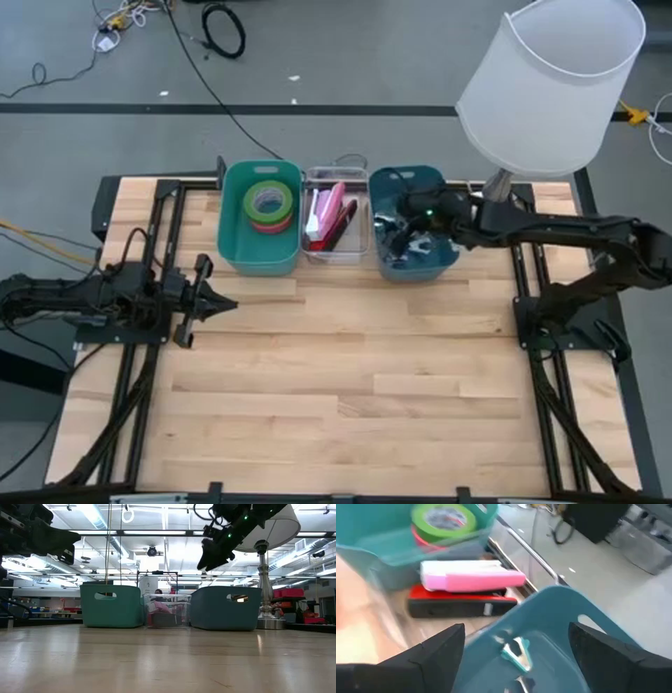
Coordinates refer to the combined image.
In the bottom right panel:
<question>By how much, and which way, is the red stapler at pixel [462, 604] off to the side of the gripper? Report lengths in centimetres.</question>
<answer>Just about 7.8 centimetres to the left.</answer>
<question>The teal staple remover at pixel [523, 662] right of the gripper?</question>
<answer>Yep</answer>
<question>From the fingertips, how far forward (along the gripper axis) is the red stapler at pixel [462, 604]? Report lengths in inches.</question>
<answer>6.6 inches in the pointing direction.</answer>
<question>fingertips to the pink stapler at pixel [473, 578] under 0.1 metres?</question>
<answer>Nope</answer>
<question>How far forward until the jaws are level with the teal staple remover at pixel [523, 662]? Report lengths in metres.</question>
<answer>The teal staple remover at pixel [523, 662] is 0.133 metres ahead.</answer>
